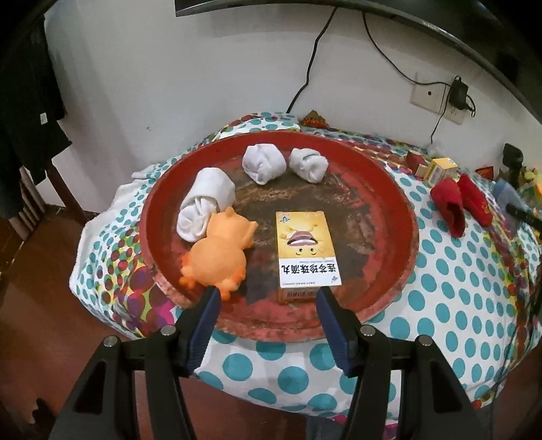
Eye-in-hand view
**Question:** How much distance separates the camera from the round red tray at <389, 189> (m)?
**Answer:** Roughly 0.246 m from the viewpoint.

**Question:** need distance the surface at <191, 394> to the round red tray at <389, 189>
Use m.
**Answer:** They're about 0.886 m apart.

**Question:** how far the surface at <235, 263> from the surface at <180, 334>
Use m.
**Answer:** Approximately 0.095 m.

**Question:** Taking depth into account, what's the distance between the surface at <342, 185> and the surface at <161, 315> (m)?
**Answer:** I get 0.285 m.

